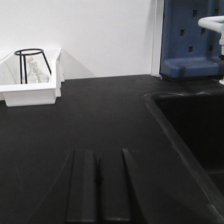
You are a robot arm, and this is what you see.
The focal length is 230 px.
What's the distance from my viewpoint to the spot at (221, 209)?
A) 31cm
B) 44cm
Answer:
A) 31cm
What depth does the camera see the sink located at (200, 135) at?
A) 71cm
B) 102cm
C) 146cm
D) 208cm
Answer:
A) 71cm
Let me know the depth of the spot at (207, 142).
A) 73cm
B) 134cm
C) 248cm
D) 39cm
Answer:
A) 73cm
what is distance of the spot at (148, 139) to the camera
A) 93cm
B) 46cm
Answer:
B) 46cm
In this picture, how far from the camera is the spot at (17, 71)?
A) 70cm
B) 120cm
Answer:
A) 70cm
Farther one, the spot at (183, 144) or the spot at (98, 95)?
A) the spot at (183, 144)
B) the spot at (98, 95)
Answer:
B) the spot at (98, 95)
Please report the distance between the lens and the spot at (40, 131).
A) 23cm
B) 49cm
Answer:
B) 49cm
